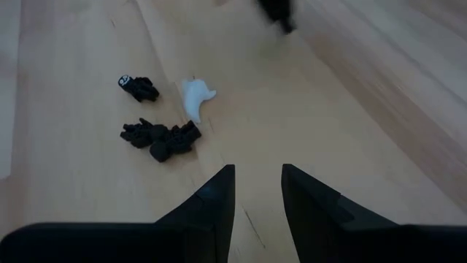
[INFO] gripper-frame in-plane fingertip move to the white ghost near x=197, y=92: 40mm to the left / 21mm up.
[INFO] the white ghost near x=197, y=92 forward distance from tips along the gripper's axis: 81mm.
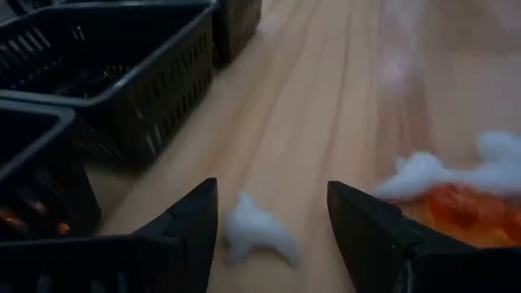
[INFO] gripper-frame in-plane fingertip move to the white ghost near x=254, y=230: 13mm to the left / 13mm down.
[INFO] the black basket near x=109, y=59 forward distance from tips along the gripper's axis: 134mm.
